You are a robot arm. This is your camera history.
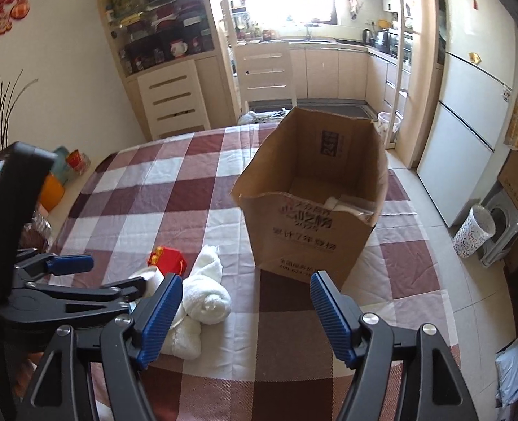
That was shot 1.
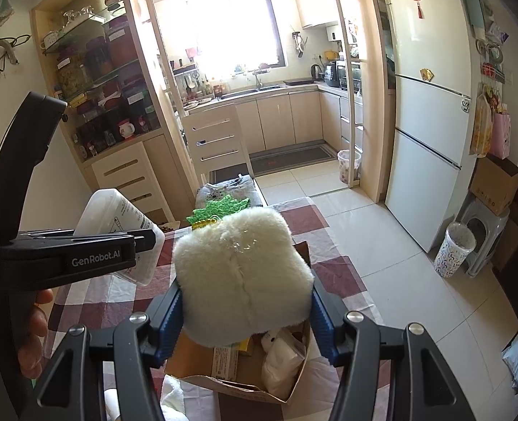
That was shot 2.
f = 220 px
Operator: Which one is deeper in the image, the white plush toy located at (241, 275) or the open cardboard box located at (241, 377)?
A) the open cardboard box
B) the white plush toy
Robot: A) the open cardboard box
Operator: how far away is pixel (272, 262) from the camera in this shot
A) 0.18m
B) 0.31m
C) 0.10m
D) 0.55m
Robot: C) 0.10m
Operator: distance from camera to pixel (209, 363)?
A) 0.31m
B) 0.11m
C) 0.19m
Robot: A) 0.31m
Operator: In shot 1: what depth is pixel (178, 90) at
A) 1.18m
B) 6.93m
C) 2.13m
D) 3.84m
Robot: A) 1.18m
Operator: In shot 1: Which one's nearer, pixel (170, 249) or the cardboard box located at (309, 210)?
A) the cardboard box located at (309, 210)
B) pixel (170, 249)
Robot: A) the cardboard box located at (309, 210)
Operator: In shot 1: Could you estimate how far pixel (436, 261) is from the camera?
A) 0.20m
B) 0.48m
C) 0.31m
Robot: C) 0.31m
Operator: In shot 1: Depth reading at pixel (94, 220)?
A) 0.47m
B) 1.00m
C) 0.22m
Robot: A) 0.47m
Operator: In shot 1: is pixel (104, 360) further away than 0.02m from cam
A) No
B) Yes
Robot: B) Yes
